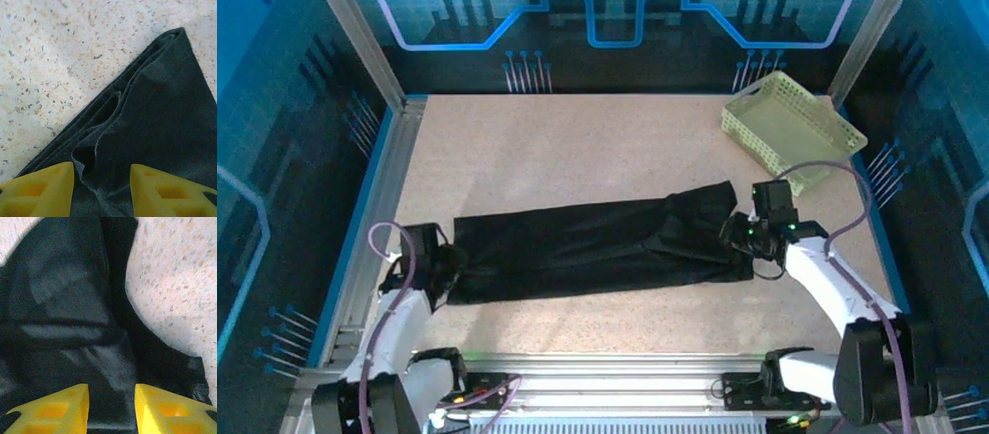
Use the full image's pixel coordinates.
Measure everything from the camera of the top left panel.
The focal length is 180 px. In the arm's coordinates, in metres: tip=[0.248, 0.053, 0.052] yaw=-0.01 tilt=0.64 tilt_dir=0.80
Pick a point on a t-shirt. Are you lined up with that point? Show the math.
T-shirt: pixel (171, 126)
Going straight down, the gripper lands at: (80, 156)
Offset right in the picture ≈ 0.097 m
Offset up in the picture ≈ 0.014 m
Picture right, in the arm's axes = (cos(yaw), sin(yaw)) = (cos(-0.01), sin(-0.01)) = (1.000, -0.010)
Picture up, in the arm's axes = (-sin(yaw), cos(yaw)) = (0.010, 1.000)
Move = offset right * picture right + offset up * picture up = 0.097 * (1.000, -0.010) + 0.014 * (0.010, 1.000) = (0.097, 0.013) m
Target = tip + move = (0.248, 0.053) + (0.097, 0.013) = (0.345, 0.066) m
Length of the move = sqrt(0.097^2 + 0.013^2) = 0.098 m
Lined up (within 0.02 m)? 0.098 >= 0.02, so no
